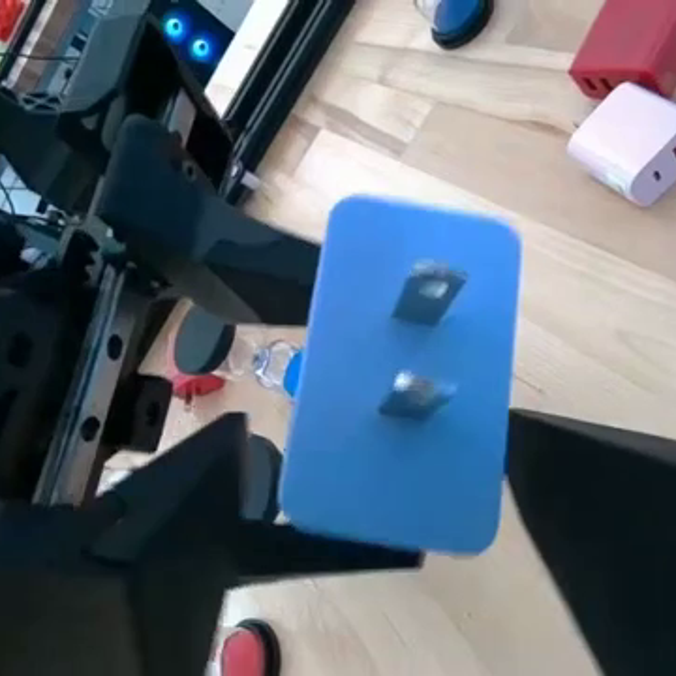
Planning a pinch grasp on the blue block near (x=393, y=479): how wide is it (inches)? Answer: 1.1 in
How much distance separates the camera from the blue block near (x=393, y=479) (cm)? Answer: 7.8 cm
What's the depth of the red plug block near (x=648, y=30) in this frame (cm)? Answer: 28.5 cm
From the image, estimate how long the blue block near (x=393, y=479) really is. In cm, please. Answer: 4.6 cm
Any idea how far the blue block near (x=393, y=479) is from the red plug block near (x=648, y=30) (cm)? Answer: 30.0 cm
